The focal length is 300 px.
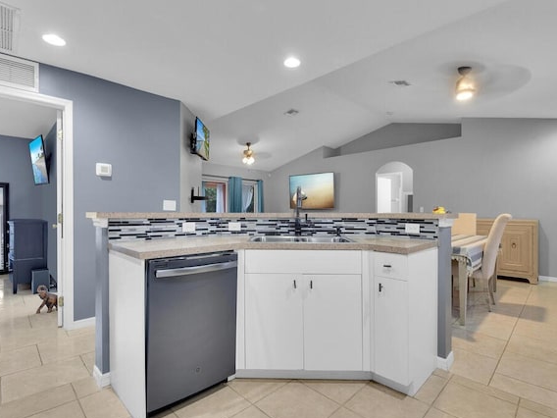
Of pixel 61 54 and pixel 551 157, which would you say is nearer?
pixel 61 54

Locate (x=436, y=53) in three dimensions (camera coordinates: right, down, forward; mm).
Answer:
(1604, -1575, 3052)

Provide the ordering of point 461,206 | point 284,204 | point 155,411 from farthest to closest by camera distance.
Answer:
point 284,204, point 461,206, point 155,411

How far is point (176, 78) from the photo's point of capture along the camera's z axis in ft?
9.52

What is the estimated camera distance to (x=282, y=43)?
2.39m

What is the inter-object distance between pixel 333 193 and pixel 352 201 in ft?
1.59

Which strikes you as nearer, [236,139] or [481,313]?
[481,313]

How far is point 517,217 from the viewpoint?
15.4 ft

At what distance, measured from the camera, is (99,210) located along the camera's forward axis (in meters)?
2.86

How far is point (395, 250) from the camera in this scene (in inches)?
66.3

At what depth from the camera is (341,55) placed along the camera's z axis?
2592 millimetres

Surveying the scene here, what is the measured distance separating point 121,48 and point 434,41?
2769 millimetres

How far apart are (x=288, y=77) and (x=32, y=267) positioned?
14.0ft

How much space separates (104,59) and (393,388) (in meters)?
3.26

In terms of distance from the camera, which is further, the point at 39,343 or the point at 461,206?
the point at 461,206

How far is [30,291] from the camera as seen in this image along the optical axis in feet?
13.0

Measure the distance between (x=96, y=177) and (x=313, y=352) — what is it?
2.54 metres

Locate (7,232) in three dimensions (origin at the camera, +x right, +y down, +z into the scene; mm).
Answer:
(-4597, 391, 4996)

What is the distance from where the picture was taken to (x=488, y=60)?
9.78 ft

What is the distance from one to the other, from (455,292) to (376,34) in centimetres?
307

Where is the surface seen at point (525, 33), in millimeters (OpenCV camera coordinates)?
(1967, -1396, 2412)

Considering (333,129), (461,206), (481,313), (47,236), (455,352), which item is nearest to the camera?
(455,352)

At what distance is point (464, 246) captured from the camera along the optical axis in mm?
2680
